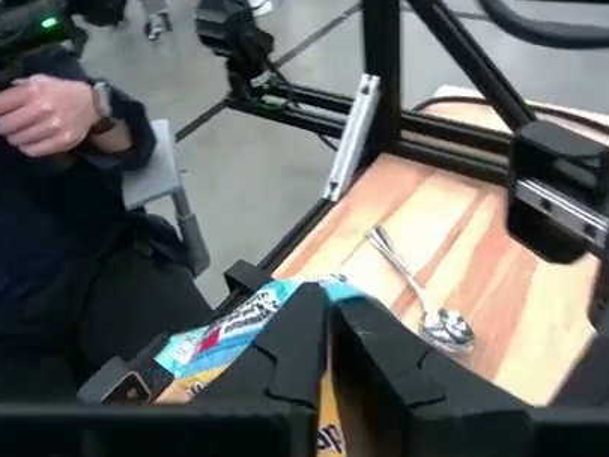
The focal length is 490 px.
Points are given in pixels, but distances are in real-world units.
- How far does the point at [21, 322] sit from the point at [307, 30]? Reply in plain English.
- The distance is about 2.77 meters.
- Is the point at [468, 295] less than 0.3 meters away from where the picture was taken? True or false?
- false
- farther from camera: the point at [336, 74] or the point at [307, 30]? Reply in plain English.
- It's the point at [307, 30].
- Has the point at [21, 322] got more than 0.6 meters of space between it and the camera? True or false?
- true
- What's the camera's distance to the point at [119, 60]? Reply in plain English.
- The camera is 3.21 meters from the point at [119, 60].
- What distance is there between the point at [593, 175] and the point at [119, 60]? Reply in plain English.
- Just about 3.49 meters.
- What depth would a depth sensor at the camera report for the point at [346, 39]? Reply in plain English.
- That's 2.93 meters.
